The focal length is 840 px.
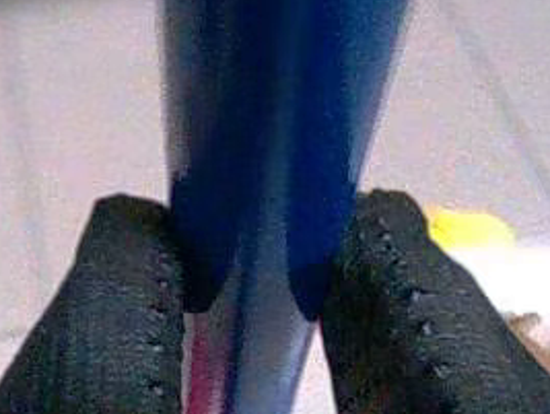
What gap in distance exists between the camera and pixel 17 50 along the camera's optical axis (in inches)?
35.95

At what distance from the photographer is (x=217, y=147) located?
0.072 m

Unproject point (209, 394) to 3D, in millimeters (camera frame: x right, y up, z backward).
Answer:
(-9, -26, -116)

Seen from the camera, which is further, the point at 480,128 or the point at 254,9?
the point at 480,128

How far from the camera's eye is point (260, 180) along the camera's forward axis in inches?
2.90

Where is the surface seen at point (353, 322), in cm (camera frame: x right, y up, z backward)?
(0.8, -1.2, -8.8)

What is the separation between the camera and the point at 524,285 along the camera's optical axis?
889 mm

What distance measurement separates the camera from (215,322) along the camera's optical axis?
0.097 metres

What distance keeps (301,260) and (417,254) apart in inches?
0.45

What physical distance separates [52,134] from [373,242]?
2.712 ft

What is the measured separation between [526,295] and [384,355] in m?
0.844

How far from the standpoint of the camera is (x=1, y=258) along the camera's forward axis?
0.795 meters

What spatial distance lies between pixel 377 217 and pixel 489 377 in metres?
0.027

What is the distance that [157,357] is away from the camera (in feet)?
0.226

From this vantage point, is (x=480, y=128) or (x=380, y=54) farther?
(x=480, y=128)

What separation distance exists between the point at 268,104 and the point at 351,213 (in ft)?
0.070

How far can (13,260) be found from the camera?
796 millimetres

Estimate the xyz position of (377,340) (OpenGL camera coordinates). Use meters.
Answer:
(0.009, -0.012, -0.080)

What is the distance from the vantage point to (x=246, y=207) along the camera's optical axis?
7.7cm

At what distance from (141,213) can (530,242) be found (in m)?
0.876
